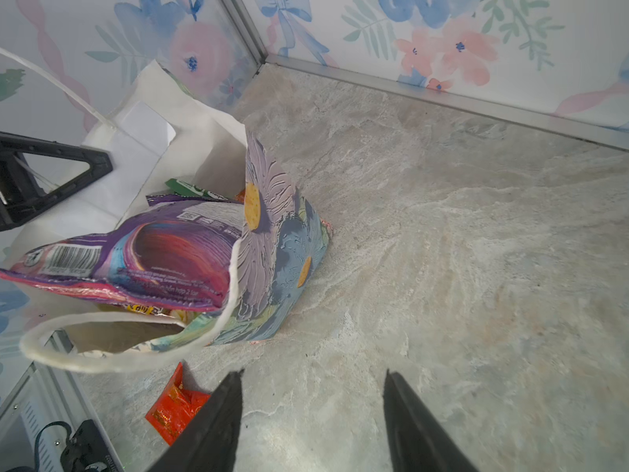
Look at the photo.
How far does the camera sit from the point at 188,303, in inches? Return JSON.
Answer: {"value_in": 5.4}
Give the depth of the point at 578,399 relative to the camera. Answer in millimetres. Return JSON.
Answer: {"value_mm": 258}
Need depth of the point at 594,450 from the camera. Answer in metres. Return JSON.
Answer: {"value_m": 0.244}
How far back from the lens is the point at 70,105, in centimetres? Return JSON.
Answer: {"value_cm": 42.6}
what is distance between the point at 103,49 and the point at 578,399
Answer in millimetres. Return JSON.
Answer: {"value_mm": 766}
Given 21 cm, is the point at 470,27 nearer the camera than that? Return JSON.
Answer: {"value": false}
